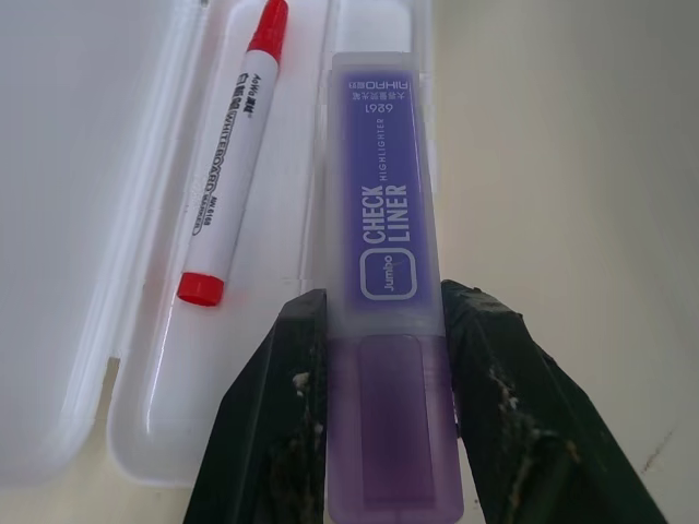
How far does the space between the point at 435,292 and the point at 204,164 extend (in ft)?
0.327

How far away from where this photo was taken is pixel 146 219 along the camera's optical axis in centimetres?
13.7

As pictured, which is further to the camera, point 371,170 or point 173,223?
point 173,223

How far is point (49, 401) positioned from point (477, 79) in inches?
7.45

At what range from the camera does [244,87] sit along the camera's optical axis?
15.3 cm

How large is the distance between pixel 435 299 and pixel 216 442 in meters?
0.052

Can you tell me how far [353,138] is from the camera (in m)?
0.109

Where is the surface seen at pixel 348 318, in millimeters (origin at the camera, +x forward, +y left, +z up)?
(91, 0, -11)

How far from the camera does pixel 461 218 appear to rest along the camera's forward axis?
0.151m

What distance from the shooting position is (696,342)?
138 mm

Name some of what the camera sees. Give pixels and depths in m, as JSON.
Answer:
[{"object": "purple marker", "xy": [382, 230], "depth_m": 0.098}]

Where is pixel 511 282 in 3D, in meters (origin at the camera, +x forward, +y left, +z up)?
(0.143, -0.054, -0.006)

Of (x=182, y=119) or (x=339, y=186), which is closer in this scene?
(x=339, y=186)

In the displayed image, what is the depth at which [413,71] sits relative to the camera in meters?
0.120

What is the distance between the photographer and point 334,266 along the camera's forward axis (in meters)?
0.099

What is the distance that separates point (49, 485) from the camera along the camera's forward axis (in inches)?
4.85

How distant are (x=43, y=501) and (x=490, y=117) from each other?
0.194 m

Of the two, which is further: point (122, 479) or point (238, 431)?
point (122, 479)
